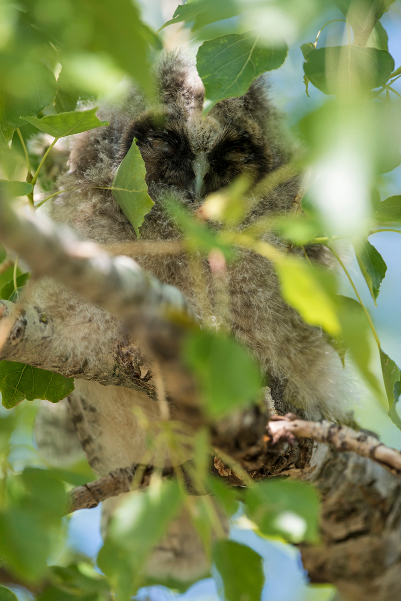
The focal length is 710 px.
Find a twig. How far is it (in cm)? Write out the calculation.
Location: (146, 473)
Edge pixels: (69, 493), (230, 469)
Span in the image = √((230 − 69)² + (493 − 469)²) = 163 px
True span ≈ 7.4 cm
Distance from the camera = focal length × true span / span in the image = 710 × 7.4 / 163 = 32.2 cm
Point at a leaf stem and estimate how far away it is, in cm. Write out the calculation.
Location: (356, 292)
Edge pixels: (328, 242), (380, 349)
Span in the image = √((380 − 328)² + (349 − 242)²) = 119 px
True span ≈ 4.6 cm
Distance from the camera = focal length × true span / span in the image = 710 × 4.6 / 119 = 27.4 cm
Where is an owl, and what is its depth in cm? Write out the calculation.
Location: (247, 282)
Edge pixels: (171, 574), (186, 59)
Span in the image = √((186 − 171)² + (574 − 59)²) = 515 px
True span ≈ 26.2 cm
Distance from the camera = focal length × true span / span in the image = 710 × 26.2 / 515 = 36.1 cm
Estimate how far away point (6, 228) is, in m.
0.18
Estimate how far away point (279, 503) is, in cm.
20.0
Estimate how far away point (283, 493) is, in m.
0.20
